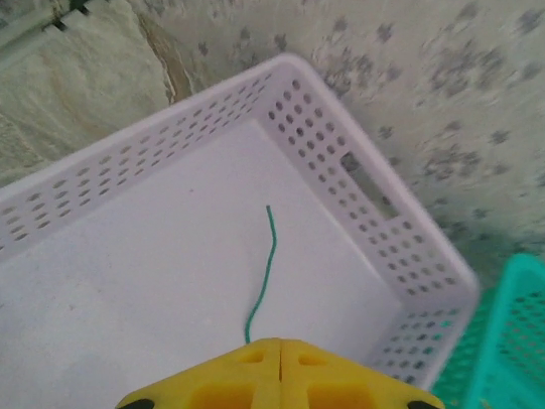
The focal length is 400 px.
Input: does the lilac basket at (x=351, y=157) sit further than 60 cm away from the lens
A) Yes
B) No
Output: B) No
Input: How far is the point at (x=417, y=226) from me, looking through this camera?
A) 32.0 cm
B) 15.6 cm
Output: A) 32.0 cm
Input: Distance of the point at (x=457, y=237) from the lens?
A) 71.9 cm
B) 39.0 cm
Output: B) 39.0 cm
Input: Depth to the point at (x=298, y=388), please.
A) 29.6 cm
B) 14.1 cm
C) 62.2 cm
D) 6.7 cm
Output: D) 6.7 cm
Input: Is the separation between the point at (x=511, y=282) and the camera under 48 cm?
A) Yes
B) No
Output: A) Yes
